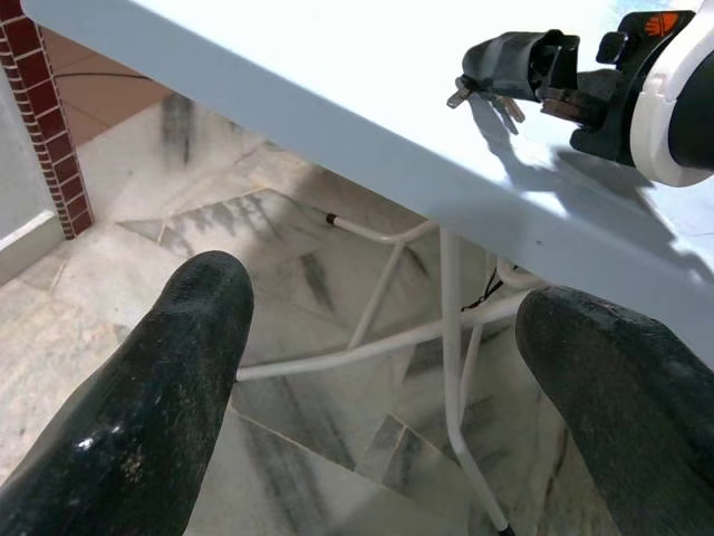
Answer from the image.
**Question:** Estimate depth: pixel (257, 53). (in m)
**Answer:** 0.217 m.

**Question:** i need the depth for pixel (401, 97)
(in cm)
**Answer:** Close to 22.8 cm.

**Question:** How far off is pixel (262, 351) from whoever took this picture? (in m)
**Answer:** 0.861 m.

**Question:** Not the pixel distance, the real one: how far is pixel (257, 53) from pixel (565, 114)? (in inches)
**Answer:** Around 5.6 in, point to point.

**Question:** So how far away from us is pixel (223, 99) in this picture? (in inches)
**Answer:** Roughly 9.1 in from the viewpoint.

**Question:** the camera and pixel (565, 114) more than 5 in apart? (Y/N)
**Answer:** Y

